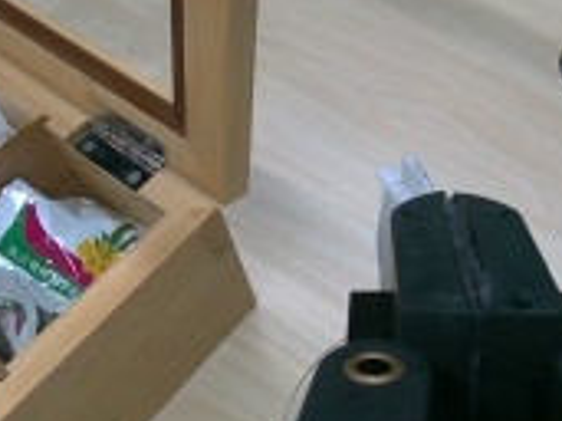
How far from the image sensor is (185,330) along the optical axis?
0.269 m

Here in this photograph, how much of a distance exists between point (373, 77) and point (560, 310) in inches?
11.94

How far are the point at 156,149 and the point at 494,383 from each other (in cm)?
19.7

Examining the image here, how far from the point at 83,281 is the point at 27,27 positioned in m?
0.101

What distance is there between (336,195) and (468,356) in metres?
0.253

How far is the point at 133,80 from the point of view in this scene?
0.846ft

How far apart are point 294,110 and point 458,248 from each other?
0.273m

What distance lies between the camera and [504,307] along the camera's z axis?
7.8cm

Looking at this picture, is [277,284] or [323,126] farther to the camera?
[323,126]

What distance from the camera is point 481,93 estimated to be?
0.351m

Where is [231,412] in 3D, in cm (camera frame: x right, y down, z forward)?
(-1.8, 7.8, 28.1)

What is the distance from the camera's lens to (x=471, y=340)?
0.078m

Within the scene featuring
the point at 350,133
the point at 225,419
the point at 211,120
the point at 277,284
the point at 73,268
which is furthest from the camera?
the point at 350,133

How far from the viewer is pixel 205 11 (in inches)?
8.03

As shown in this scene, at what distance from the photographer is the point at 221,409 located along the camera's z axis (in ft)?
0.929

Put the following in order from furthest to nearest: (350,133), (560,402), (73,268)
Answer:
(350,133), (73,268), (560,402)

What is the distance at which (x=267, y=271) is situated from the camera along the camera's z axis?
12.34 inches

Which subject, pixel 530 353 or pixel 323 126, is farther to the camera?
pixel 323 126

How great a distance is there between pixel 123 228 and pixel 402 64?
0.590 feet

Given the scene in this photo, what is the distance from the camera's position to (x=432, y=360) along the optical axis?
7.9 cm

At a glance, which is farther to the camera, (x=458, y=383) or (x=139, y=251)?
(x=139, y=251)

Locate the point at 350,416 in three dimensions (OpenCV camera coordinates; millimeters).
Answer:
(6, 18, 64)

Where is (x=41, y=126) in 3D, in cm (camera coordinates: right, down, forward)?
(-8.7, -3.1, 27.8)
